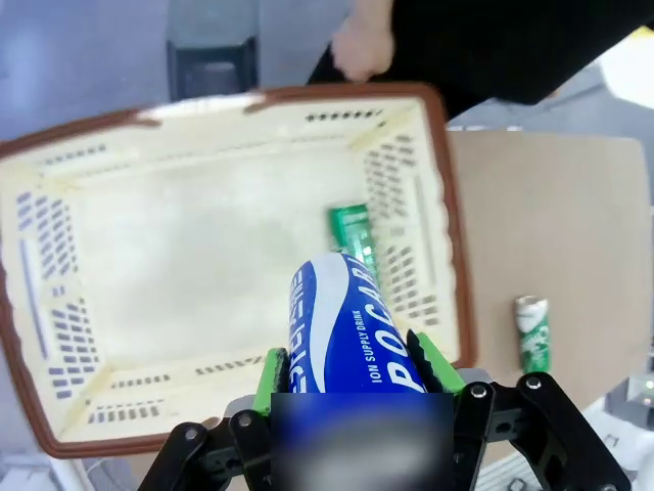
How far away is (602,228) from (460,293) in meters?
0.57

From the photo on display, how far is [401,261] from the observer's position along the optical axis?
15.78 inches

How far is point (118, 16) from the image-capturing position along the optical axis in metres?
1.00

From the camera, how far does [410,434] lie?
0.08 m

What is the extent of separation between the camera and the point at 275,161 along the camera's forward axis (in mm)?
450

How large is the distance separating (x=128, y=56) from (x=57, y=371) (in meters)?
1.18

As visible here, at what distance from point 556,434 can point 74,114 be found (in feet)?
4.61

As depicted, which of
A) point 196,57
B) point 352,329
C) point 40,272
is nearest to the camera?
point 352,329

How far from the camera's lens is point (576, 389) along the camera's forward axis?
24.21 inches

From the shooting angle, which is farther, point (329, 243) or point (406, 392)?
point (329, 243)

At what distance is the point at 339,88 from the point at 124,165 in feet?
0.78

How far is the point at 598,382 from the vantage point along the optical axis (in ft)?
2.09

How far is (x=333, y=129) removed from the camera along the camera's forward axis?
0.37 meters

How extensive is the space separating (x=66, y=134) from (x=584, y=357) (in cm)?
88.0

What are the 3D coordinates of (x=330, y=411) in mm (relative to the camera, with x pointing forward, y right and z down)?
(90, 1, 41)

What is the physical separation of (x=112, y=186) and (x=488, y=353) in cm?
59.7

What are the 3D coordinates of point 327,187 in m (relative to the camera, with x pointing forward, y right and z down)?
(0.468, 0.000, -0.083)

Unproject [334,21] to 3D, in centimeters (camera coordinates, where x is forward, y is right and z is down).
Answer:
(118.0, 2.8, -84.8)

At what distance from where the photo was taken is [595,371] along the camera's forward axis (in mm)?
629

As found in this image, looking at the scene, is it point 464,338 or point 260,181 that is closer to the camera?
point 464,338

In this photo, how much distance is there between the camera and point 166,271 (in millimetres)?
420

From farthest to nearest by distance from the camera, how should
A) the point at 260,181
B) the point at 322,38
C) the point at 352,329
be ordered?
1. the point at 322,38
2. the point at 260,181
3. the point at 352,329

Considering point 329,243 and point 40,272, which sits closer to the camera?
point 40,272
